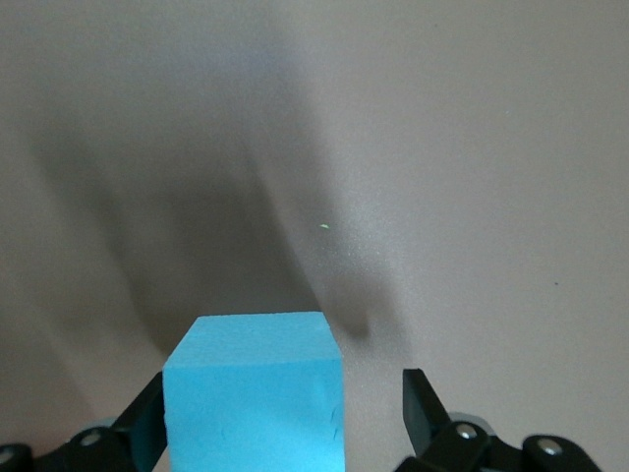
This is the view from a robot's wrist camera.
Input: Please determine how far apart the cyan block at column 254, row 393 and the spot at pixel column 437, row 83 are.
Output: 15.4 cm
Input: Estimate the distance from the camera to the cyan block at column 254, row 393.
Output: 11.7 cm
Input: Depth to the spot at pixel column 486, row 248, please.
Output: 18.6 cm
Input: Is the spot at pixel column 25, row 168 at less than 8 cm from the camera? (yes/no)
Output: no
